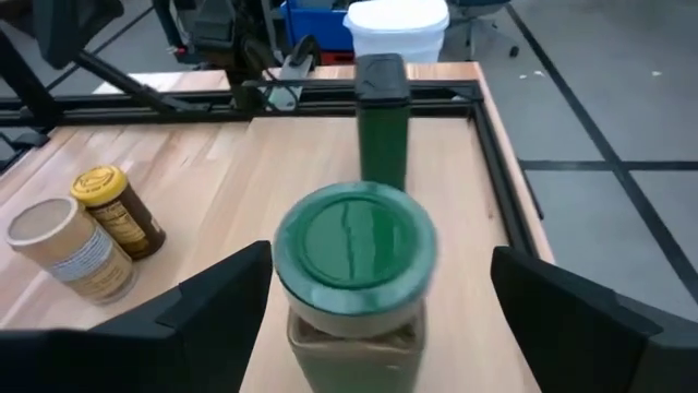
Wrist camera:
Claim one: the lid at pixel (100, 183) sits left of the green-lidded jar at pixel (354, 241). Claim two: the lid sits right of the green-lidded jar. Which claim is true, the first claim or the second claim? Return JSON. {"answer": "the first claim"}
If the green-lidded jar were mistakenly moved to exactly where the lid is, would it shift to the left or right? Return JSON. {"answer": "left"}
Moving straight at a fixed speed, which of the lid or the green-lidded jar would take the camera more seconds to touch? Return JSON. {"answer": "the lid"}
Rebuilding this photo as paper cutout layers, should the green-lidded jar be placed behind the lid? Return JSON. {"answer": "no"}
